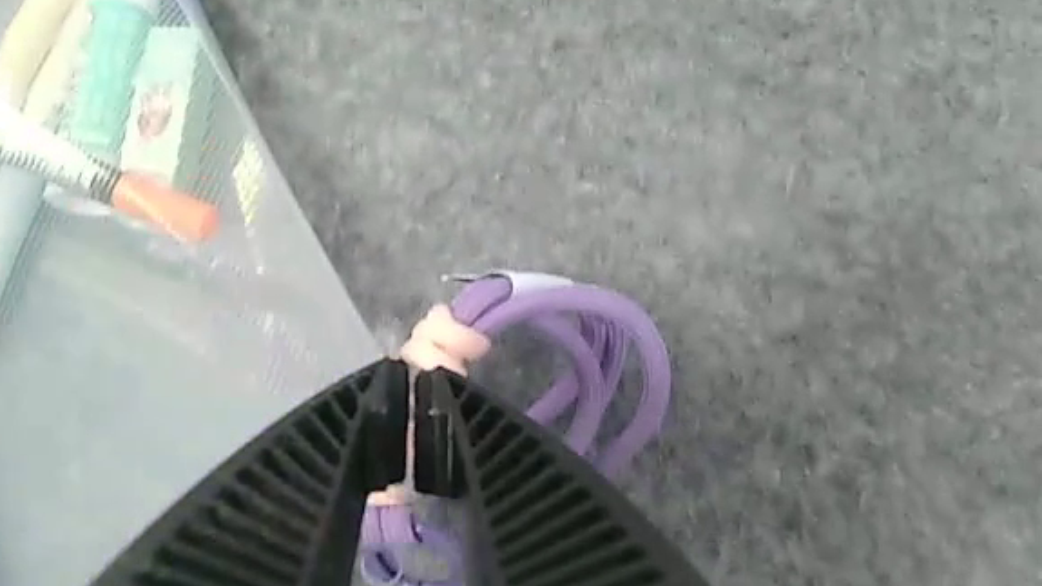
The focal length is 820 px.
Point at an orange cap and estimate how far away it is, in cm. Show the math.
Location: (142, 196)
Edge pixels: (114, 185), (216, 229)
Size in pixels = sqrt((216 - 114)**2 + (229 - 185)**2) = 111 px
Physical size ~ 3.1 cm
Distance = focal length * physical size / size in pixels = 820 * 3.1 / 111 = 22.9 cm
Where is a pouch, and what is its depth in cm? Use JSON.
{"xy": [113, 293], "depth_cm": 22.2}
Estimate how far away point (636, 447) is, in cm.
20.0
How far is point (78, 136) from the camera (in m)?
0.234
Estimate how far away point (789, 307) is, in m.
0.223
